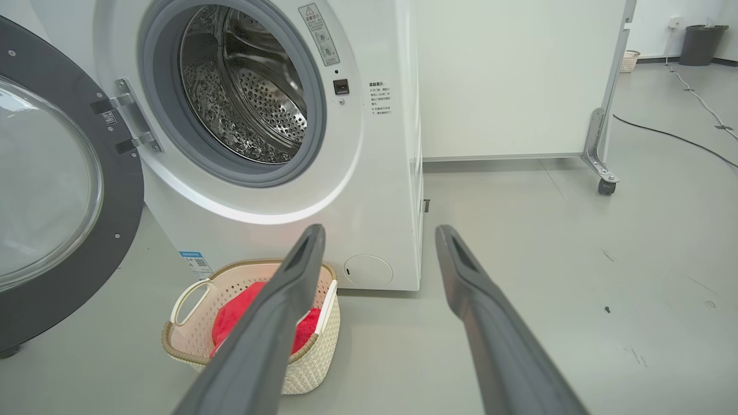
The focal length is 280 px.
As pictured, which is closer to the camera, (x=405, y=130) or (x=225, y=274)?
(x=405, y=130)

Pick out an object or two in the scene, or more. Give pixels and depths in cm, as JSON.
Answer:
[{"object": "castor leg", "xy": [603, 178], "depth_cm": 81.5}, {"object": "cream basket", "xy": [311, 363], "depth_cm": 42.3}, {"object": "white washing machine", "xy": [380, 190], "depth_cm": 46.5}]

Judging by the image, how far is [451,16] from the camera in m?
0.773

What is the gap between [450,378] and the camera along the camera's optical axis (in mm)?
464

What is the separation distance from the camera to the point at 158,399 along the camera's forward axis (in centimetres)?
49.9

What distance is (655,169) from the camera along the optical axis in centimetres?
90.6

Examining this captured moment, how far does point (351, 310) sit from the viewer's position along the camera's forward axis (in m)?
0.608

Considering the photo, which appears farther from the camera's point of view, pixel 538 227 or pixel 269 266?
pixel 538 227

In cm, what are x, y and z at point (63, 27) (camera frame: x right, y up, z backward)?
(-45.5, 27.0, -39.7)

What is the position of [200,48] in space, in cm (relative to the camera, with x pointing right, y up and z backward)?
(-35.6, 34.1, -60.2)

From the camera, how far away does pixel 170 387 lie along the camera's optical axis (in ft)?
1.700

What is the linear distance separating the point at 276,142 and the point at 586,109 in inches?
36.44

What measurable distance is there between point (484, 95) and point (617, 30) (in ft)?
1.165

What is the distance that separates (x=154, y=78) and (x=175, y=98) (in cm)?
5.7

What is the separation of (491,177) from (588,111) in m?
0.340

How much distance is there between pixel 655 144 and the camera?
1.043 metres

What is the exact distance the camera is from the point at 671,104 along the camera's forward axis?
1335 millimetres

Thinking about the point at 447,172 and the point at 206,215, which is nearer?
the point at 206,215
